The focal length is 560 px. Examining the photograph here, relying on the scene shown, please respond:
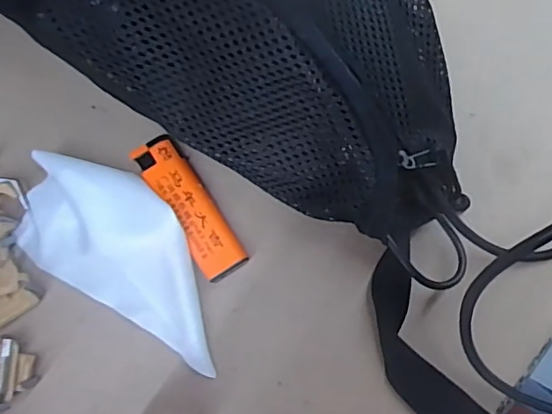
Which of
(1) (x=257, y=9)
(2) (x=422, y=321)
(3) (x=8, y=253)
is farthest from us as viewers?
(3) (x=8, y=253)

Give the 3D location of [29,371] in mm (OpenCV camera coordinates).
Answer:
(-126, 85, 309)

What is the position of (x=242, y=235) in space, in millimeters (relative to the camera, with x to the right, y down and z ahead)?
(-18, 15, 308)

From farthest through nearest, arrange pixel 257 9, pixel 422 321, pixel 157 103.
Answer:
pixel 422 321
pixel 157 103
pixel 257 9

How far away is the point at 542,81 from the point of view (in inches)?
11.57

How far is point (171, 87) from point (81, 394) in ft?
0.566

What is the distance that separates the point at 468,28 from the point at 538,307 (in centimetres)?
15.4

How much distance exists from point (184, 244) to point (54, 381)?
0.335ft

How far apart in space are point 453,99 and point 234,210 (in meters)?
0.132

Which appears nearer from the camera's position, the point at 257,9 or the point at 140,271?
the point at 257,9

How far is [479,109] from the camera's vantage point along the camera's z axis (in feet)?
0.956

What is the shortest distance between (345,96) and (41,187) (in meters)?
0.184

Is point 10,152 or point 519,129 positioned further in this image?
point 10,152

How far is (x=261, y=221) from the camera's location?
30.4cm

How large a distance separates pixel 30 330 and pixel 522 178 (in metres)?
0.277

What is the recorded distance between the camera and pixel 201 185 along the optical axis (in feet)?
1.019

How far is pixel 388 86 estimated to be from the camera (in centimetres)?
24.8

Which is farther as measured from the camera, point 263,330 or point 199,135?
point 263,330

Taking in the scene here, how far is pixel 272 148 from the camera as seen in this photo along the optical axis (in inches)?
9.97

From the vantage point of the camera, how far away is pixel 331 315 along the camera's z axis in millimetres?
295

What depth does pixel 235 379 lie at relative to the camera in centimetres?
29.8

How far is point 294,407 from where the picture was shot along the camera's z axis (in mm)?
290

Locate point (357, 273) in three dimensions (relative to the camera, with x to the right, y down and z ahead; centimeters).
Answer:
(4.3, 3.5, 29.4)
